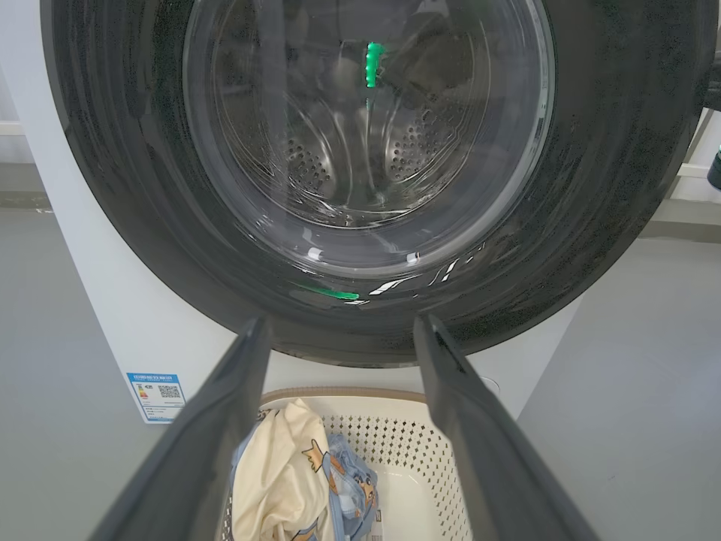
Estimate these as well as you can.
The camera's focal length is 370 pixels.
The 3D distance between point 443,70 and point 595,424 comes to 58.5 cm.
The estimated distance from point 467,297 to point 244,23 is 30.4 cm.
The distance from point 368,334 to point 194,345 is 20.9 cm.
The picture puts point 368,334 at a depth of 38.1 cm.
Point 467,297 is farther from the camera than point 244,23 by 9.6 cm.
